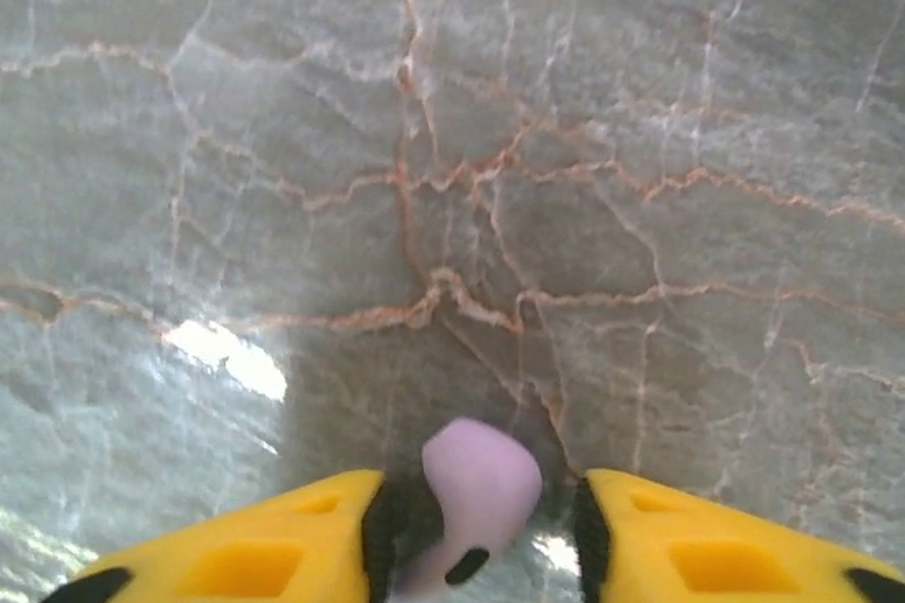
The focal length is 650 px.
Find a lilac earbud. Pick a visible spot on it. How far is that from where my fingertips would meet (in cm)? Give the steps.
Where the fingertips would meet: pixel (485, 498), depth ≈ 9.3 cm
Lilac earbud: pixel (485, 480), depth ≈ 8.6 cm
Forward = object depth - fingertip depth = 8.6 - 9.3 = -0.7 cm
Right of the fingertips ≈ 0.0 cm
Down from the fingertips ≈ -0.5 cm
Distance = sqrt(forward^2 + right^2 + down^2) = sqrt((-0.7)^2 + 0.0^2 + (-0.5)^2) = 0.9 cm
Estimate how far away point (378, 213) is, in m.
0.086
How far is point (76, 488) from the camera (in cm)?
9.5
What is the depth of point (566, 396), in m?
0.090
